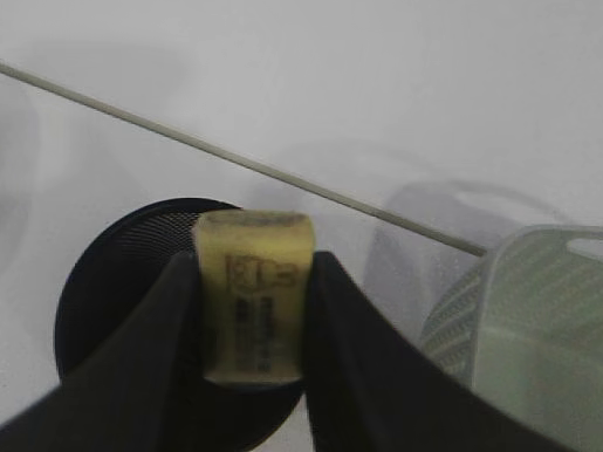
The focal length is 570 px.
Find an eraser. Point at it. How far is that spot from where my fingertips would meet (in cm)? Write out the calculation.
Where the fingertips would meet: at (249, 268), depth ≈ 12.1 cm
Eraser: at (253, 293), depth ≈ 10.7 cm
Forward = object depth − fingertip depth = 10.7 − 12.1 = -1.4 cm
Right of the fingertips ≈ 0.1 cm
Down from the fingertips ≈ 0.2 cm
Total distance = √(forward² + right² + down²) = √((-1.4)² + 0.1² + 0.2²) = 1.4 cm
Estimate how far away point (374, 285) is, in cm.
30.7
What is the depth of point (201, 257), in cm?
10.6
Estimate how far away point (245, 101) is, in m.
0.351
